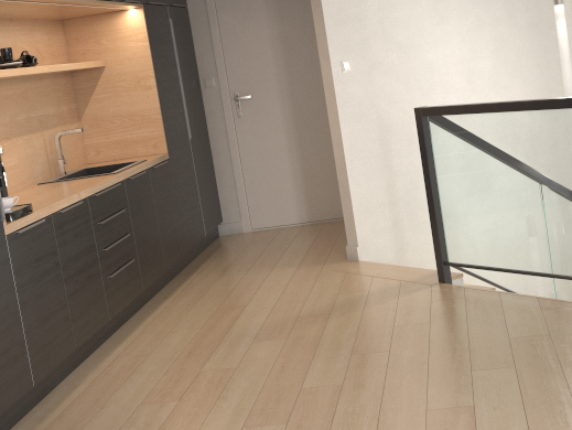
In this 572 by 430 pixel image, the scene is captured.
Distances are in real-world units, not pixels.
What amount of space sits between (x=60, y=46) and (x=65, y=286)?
240 centimetres

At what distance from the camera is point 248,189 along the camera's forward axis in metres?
8.09

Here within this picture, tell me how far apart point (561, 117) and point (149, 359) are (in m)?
2.36

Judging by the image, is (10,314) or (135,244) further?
(135,244)

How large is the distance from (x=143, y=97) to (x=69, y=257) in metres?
2.09

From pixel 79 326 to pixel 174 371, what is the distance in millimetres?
619

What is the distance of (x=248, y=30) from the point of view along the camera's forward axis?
7845 mm

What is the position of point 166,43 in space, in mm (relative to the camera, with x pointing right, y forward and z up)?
(-878, 7172, 1265)

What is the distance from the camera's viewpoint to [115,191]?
575 centimetres

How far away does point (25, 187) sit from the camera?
19.5 feet

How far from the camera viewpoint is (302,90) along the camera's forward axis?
25.8ft

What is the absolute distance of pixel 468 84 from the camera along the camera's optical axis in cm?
694

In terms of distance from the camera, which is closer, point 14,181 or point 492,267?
point 492,267

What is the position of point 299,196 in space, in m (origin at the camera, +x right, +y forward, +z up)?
(0.11, 8.04, 0.15)

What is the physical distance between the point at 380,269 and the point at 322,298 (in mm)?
608

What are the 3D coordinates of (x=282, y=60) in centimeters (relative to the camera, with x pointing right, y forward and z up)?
(-3, 785, 125)

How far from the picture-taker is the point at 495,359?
416cm

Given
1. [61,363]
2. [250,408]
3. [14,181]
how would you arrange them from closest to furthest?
[250,408] → [61,363] → [14,181]

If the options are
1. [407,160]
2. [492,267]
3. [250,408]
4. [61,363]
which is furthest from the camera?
[407,160]

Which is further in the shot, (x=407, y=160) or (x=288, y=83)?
(x=288, y=83)

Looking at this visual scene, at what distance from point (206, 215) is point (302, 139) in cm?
101

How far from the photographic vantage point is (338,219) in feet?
26.3

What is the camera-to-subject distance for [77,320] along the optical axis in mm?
5016
